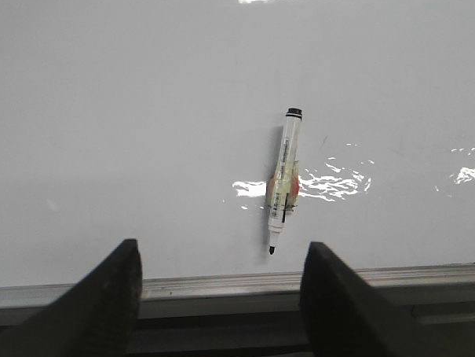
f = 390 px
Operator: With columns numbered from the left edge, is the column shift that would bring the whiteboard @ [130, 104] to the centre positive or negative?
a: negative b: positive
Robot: b
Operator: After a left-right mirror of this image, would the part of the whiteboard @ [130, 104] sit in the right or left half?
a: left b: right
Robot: b
